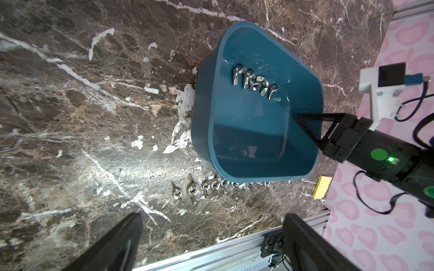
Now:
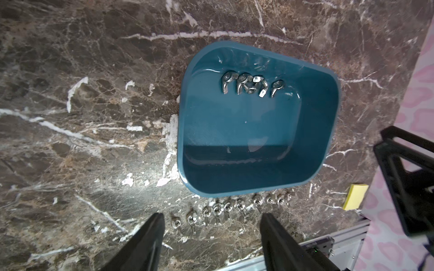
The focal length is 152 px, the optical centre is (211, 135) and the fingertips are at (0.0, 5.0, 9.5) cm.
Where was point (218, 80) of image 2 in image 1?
[230, 71]
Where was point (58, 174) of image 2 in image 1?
[67, 125]
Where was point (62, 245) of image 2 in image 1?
[59, 205]
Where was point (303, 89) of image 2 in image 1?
[292, 93]
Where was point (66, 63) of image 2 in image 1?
[95, 9]
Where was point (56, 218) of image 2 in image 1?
[57, 174]
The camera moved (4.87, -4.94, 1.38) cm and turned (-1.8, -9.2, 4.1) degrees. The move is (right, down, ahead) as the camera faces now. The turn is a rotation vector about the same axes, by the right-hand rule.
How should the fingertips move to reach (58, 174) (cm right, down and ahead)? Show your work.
Same point in image 1: (67, 125)
Lens distortion: small
With the camera's turn undone = (67, 125) rotated by (1.8, 9.2, -4.1) degrees = (107, 130)
Shift in x = 107 - 58 = 49 px
Pixels from centre = 107 - 211 = -104 px
Depth = (focal length * move right - pixels from centre * move ahead) / shift = (152 * 4.87 - (-104) * 1.38) / 49 = (740.24 - (-143.52)) / 49 = 883.76 / 49 = 18.0 cm
Right of the camera: about -18.3 cm
Down from the camera: about 4.4 cm
Offset = (right, down, depth) - fingertips = (-18.3, 4.4, 18.0) - (0.0, 5.0, 9.5) = (-18.3, -0.6, 8.5) cm
Between the fingers? no
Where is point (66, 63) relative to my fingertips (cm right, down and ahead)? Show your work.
Same point in image 1: (95, 9)
Lens distortion: small
With the camera's turn undone = (95, 9) rotated by (1.8, 9.2, -4.1) degrees = (120, 22)
Shift in x = 120 - 66 = 54 px
Pixels from centre = 120 - 211 = -91 px
Depth = (focal length * move right - pixels from centre * move ahead) / shift = (152 * 4.87 - (-91) * 1.38) / 54 = (740.24 - (-125.58)) / 54 = 865.82 / 54 = 16.0 cm
Right of the camera: about -15.4 cm
Down from the camera: about -7.1 cm
Offset = (right, down, depth) - fingertips = (-15.4, -7.1, 16.0) - (0.0, 5.0, 9.5) = (-15.4, -12.1, 6.5) cm
Between the fingers? no
